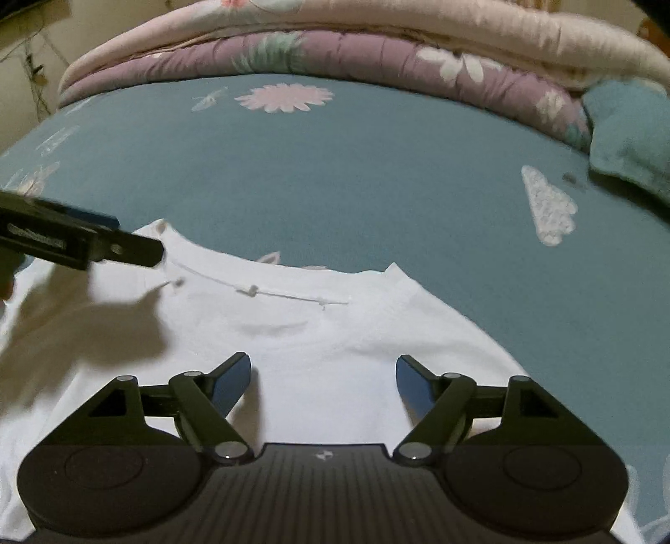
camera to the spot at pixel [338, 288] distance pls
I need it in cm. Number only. 19
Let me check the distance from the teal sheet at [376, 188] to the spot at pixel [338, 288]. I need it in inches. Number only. 5
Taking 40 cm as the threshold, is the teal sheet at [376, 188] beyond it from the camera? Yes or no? no
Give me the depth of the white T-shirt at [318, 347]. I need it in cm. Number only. 16
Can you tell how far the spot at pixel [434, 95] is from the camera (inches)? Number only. 17
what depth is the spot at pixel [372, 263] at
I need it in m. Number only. 0.21
